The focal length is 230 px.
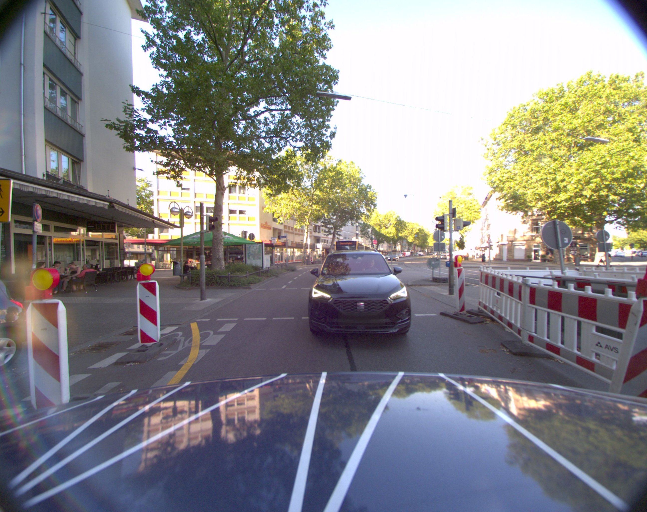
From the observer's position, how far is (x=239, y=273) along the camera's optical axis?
12.0 meters

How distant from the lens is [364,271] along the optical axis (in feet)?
16.2

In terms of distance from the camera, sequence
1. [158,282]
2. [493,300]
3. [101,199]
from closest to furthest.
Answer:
[493,300] → [101,199] → [158,282]

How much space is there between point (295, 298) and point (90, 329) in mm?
5520

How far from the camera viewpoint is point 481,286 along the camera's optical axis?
5.34 m

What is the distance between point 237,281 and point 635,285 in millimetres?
11757

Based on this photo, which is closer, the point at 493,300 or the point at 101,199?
the point at 493,300

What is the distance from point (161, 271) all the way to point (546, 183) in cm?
4359

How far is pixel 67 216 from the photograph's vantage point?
10.7 metres

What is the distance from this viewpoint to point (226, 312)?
689cm

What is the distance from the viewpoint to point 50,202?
25.9ft

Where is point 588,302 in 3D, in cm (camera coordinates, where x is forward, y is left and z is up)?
(249, -289, -48)

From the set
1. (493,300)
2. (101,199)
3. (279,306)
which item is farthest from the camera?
(101,199)

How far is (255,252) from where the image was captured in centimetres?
1671

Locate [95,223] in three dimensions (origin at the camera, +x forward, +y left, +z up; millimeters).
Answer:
(11925, 12020, 1827)

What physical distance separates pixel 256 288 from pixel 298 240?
37196 mm

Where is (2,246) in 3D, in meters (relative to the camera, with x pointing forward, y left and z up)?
(7.85, 11.14, 0.40)

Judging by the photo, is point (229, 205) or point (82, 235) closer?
point (82, 235)

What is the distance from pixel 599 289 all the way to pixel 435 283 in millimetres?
6431

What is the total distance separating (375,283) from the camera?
14.8 ft

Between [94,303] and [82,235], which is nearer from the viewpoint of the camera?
[94,303]

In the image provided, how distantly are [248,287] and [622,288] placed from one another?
1129cm

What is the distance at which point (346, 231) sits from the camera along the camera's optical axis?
7330 cm
